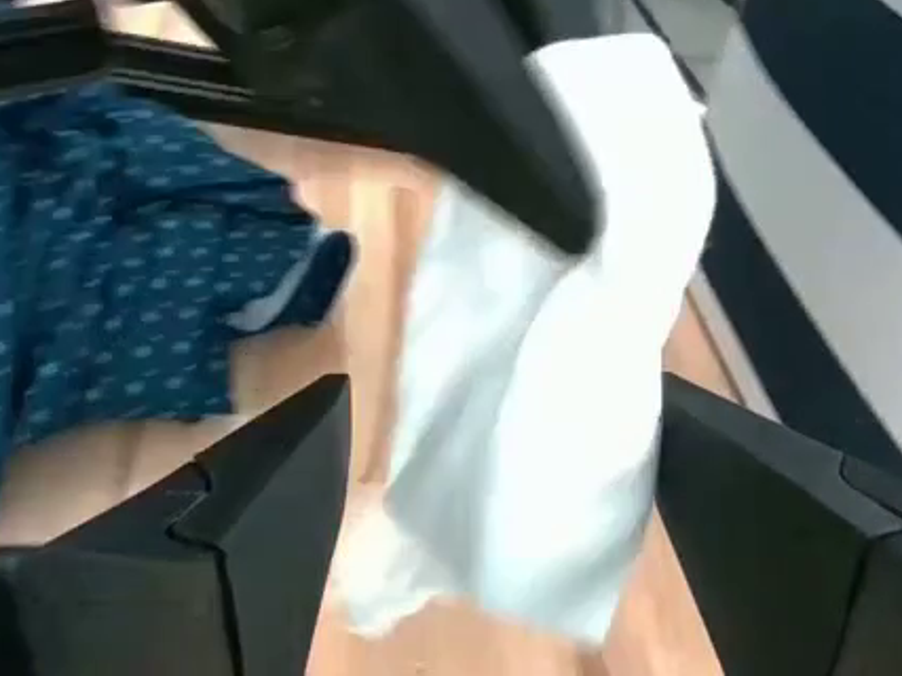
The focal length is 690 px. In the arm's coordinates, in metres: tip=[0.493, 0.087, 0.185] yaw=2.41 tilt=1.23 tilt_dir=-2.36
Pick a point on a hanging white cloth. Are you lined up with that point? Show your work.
Hanging white cloth: pixel (588, 339)
Where the gripper would land if lowered straight down: (512, 410)
Error right in the image ≈ 0.005 m
Error up in the image ≈ -0.005 m (measured parallel to the ground, though from here the point appears above the landing spot)
Image right, in the arm's axes = (cos(yaw), sin(yaw)) = (cos(2.41), sin(2.41)) = (-0.744, 0.668)
Image up, in the arm's axes = (-sin(yaw), cos(yaw)) = (-0.668, -0.744)
Move = error right × image right + error up × image up = 0.005 × (-0.744, 0.668) + (-0.005) × (-0.668, -0.744) = (0.000, 0.007) m
Goal = tip + move = (0.493, 0.087) + (0.000, 0.007) = (0.493, 0.094) m
Length of the move = √(0.000² + 0.007²) = 0.007 m
Lined up (within 0.02 m)? 0.007 < 0.02, so yes
